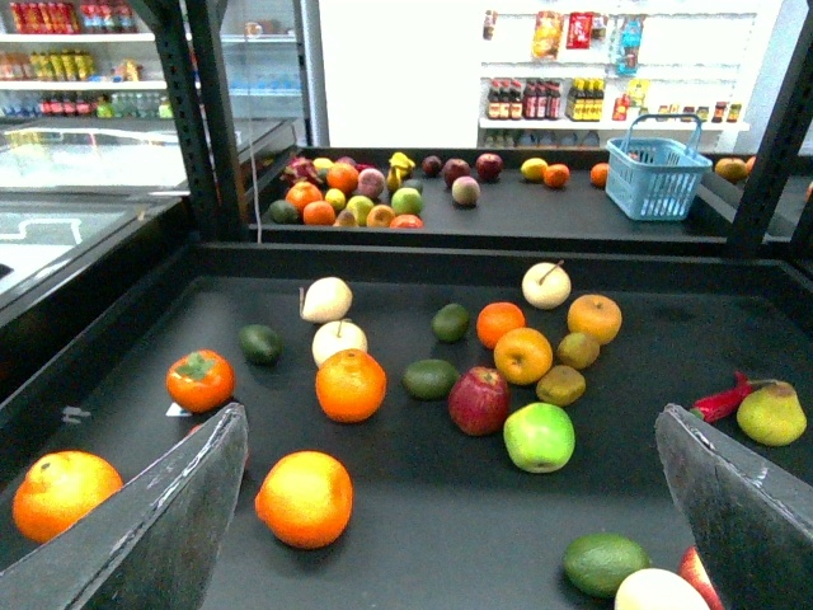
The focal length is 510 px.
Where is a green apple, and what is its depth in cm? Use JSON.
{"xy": [539, 437], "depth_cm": 58.8}
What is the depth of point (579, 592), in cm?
49.4
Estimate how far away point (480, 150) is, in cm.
190.1
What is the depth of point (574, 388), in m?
0.710
